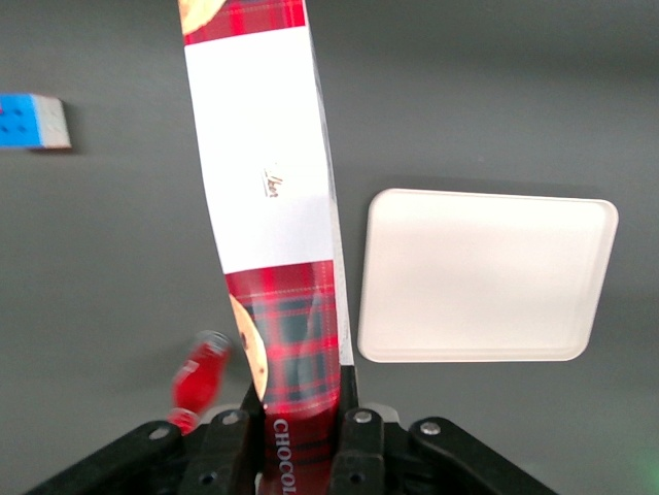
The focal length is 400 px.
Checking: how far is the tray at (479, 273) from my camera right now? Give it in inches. The depth is 23.9in.
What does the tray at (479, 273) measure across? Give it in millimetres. I'd say 271mm.
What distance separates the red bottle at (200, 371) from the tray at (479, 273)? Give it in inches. Roughly 16.5in in a straight line.
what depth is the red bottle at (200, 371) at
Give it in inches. Close to 19.3in.
